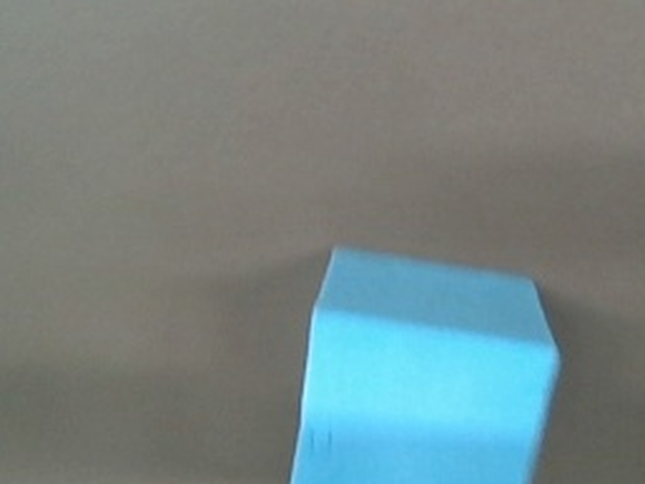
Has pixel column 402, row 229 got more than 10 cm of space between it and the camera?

yep

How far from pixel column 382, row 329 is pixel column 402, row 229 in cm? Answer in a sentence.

They're about 6.1 cm apart.

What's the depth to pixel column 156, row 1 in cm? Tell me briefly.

About 28.0 cm from the camera.

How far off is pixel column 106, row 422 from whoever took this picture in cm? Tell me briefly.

Around 31.4 cm.

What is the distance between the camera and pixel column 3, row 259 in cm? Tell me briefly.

Around 30.4 cm.

